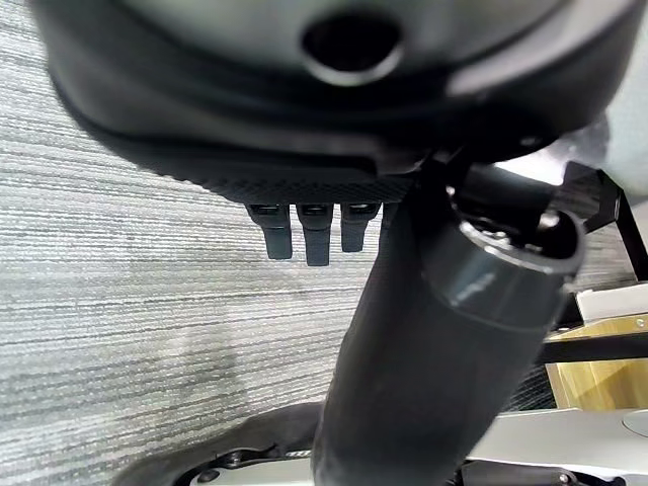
Question: Roughly how far is point (379, 284) from point (366, 317) in the actual scene, in cm? Tell me briefly.
Answer: Straight line: 0.9 cm.

Question: Quick one: depth of point (420, 117), in cm? Answer in a sentence.
Answer: That's 5.1 cm.

Question: point (588, 466) vs point (379, 284), which is further away
Answer in a sentence.
Answer: The farther one is point (588, 466).

